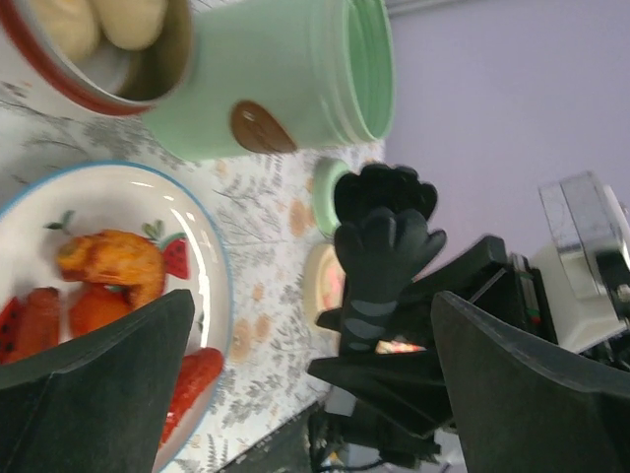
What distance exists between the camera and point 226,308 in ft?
1.151

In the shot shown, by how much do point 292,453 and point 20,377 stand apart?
48.2 cm

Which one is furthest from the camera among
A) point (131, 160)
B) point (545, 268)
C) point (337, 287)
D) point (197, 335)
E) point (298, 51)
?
point (337, 287)

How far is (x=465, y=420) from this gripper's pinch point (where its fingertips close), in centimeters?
6.2

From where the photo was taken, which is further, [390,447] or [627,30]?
[627,30]

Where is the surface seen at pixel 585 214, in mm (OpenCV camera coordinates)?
(109, -9, 169)

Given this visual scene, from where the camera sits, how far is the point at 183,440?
0.298 m

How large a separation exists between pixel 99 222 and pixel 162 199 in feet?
0.161

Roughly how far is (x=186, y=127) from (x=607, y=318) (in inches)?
10.33

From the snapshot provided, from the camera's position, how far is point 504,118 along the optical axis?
0.814 m

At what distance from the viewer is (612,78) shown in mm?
741

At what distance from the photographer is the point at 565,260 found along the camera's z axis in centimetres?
16.6

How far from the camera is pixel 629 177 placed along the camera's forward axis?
72.5cm

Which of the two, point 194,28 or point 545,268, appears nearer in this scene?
point 545,268

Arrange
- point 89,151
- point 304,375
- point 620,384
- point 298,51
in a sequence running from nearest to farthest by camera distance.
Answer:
point 620,384 < point 298,51 < point 89,151 < point 304,375

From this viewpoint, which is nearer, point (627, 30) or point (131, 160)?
point (131, 160)

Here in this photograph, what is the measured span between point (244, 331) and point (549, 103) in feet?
2.342

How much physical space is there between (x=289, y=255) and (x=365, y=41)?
25.1 cm

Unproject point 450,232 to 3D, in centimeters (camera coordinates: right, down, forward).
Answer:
(27.2, -0.9, 85.0)

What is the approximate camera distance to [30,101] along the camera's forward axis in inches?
8.41

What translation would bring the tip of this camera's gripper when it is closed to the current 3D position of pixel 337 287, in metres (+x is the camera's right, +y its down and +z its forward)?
(0.031, 0.048, 0.421)

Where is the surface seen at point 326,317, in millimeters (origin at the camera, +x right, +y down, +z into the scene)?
(7, 52, 270)

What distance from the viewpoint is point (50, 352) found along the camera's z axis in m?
0.086

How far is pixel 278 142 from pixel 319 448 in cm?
42.3

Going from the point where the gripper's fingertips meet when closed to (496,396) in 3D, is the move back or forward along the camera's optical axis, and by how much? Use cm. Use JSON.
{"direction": "back", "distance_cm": 5.5}

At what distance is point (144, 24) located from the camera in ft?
0.776

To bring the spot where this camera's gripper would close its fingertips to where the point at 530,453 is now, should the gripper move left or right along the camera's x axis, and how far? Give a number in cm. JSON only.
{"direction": "right", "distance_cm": 4.2}
